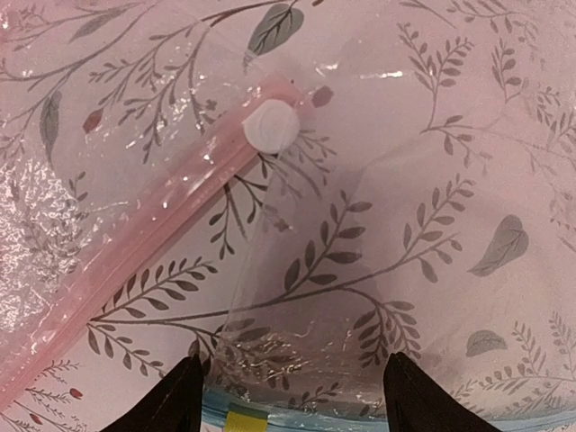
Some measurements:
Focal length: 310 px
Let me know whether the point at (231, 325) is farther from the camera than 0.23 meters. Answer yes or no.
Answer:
No
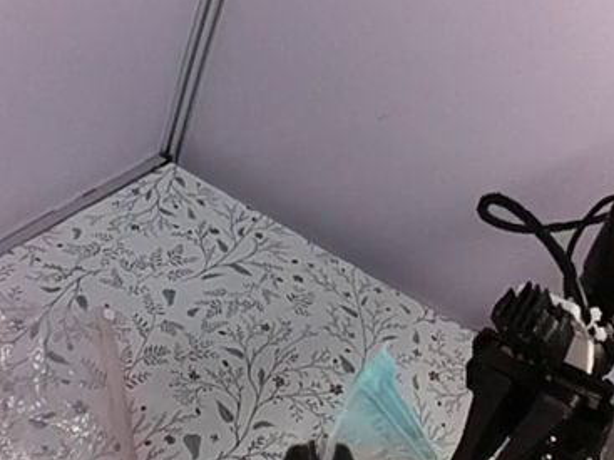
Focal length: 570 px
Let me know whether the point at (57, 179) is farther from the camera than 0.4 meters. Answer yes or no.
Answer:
Yes
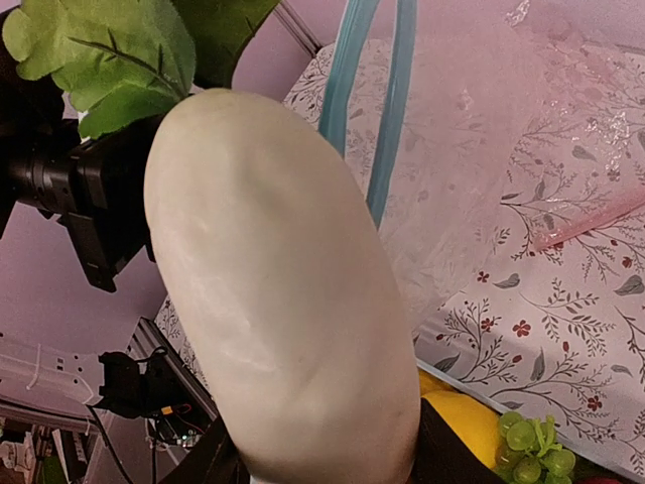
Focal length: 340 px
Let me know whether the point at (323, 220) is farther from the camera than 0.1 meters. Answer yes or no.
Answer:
No
